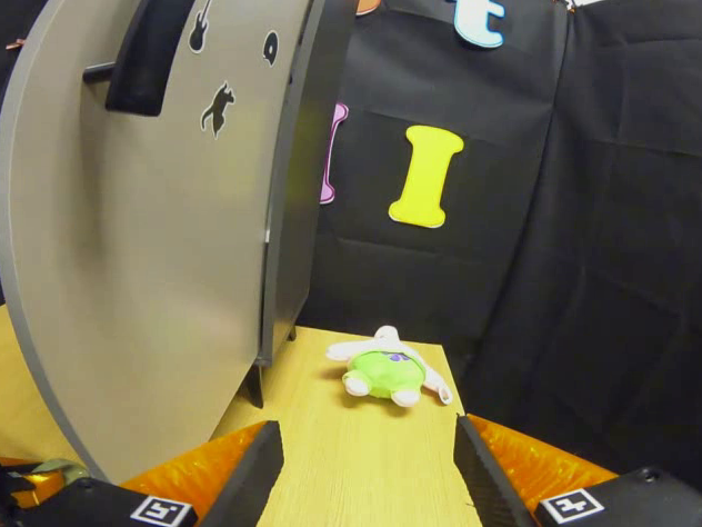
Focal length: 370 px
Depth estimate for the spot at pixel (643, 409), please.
About 52.6 cm.
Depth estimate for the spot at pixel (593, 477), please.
About 7.2 cm.
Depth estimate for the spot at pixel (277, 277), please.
About 44.9 cm.
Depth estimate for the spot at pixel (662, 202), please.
About 54.5 cm.
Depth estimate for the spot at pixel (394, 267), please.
About 96.1 cm.
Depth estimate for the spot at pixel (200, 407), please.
About 30.2 cm.
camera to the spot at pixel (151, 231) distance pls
About 19.0 cm.
